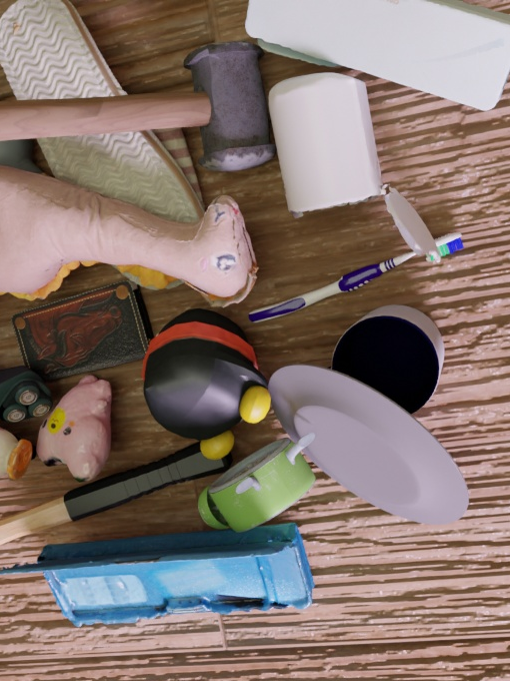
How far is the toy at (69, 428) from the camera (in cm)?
81.6
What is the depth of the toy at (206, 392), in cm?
75.8
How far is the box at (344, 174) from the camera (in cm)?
70.8
